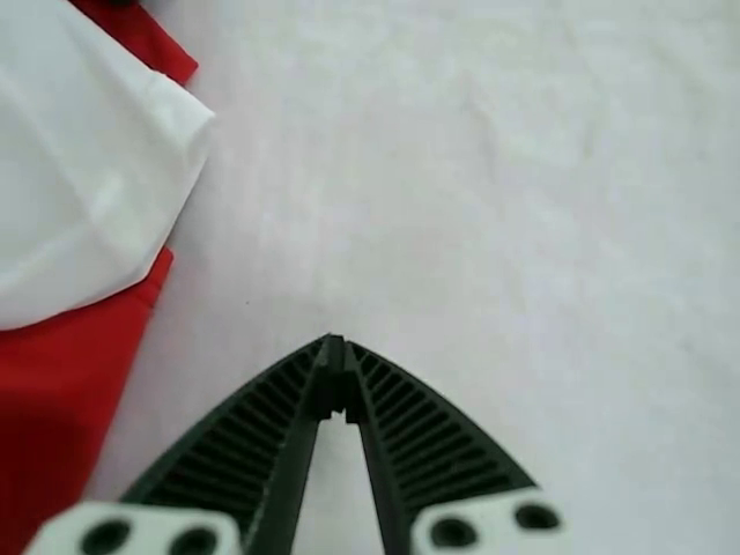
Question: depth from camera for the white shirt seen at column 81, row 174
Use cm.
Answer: 12.0 centimetres

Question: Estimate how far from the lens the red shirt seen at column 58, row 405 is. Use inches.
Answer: 5.1 inches

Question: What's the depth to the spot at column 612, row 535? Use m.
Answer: 0.128 metres

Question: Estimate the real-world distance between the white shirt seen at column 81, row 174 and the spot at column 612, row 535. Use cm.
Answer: 15.3 centimetres

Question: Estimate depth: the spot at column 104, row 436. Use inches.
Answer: 5.6 inches

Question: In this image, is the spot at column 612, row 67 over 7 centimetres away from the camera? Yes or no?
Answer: yes

